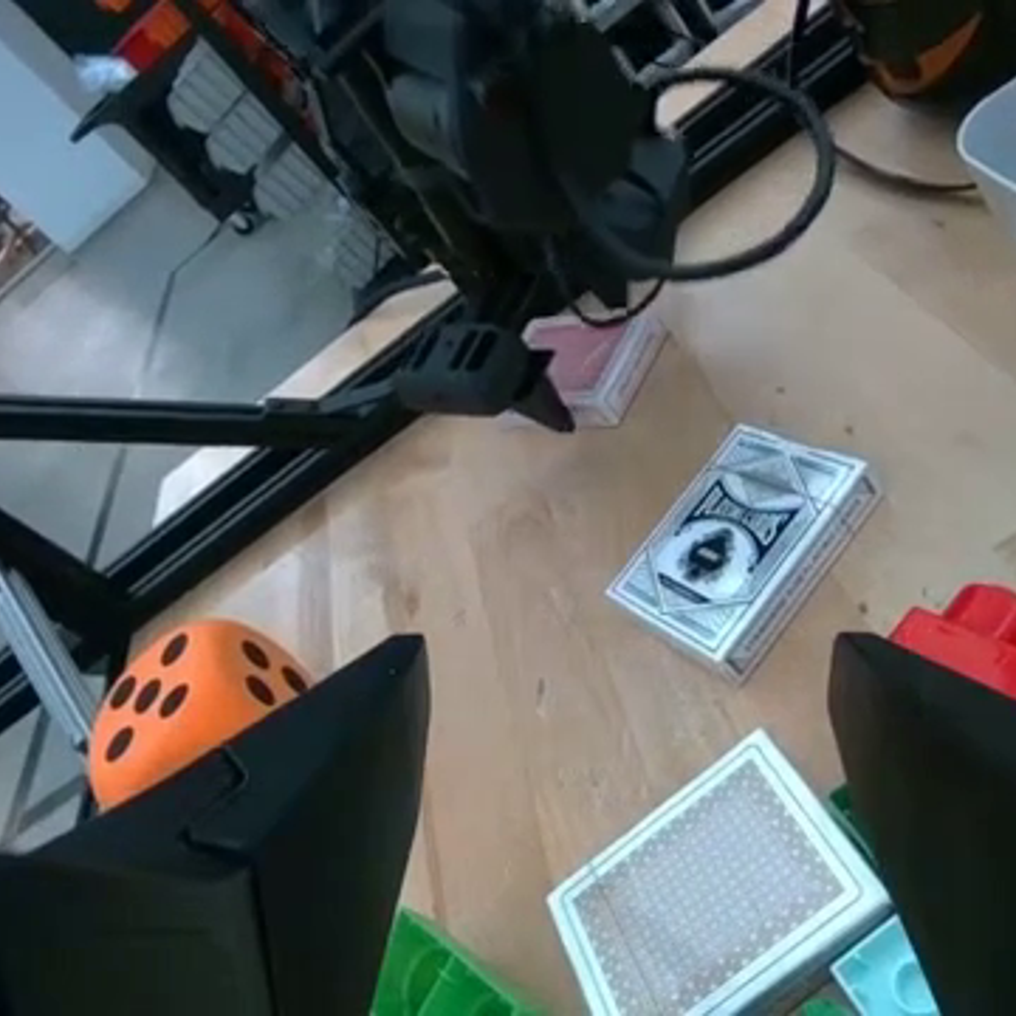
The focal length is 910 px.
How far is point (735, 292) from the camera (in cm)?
46.3
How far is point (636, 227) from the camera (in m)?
0.35
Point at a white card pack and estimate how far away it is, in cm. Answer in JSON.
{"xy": [715, 582], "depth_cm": 33.2}
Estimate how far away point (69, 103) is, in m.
4.53
